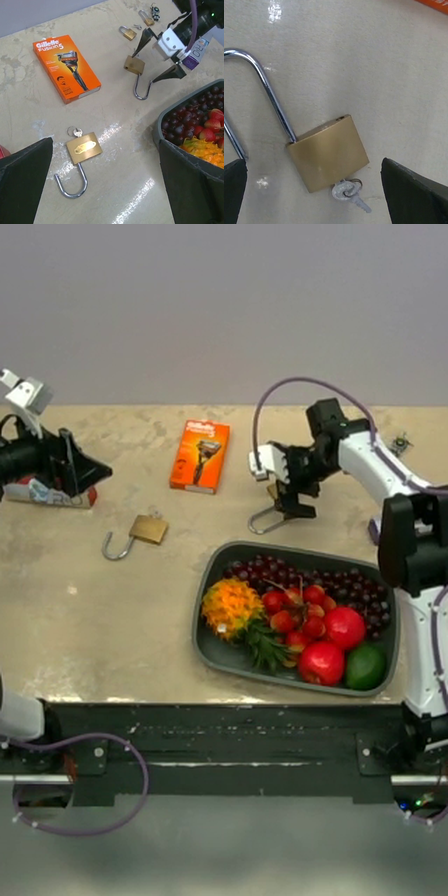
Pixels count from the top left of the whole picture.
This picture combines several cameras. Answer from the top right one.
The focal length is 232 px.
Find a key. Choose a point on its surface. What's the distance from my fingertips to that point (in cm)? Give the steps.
Where the fingertips would meet: at (313, 163), depth ≈ 14.9 cm
Key: at (351, 194), depth ≈ 20.2 cm
Ahead = object depth − fingertip depth = 20.2 − 14.9 = 5.3 cm
Right of the fingertips ≈ 3.3 cm
Down from the fingertips ≈ 3.3 cm
Total distance = √(ahead² + right² + down²) = √(5.3² + 3.3² + 3.3²) = 7.1 cm
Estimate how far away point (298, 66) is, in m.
0.18
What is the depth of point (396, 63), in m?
0.20
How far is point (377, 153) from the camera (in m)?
0.21
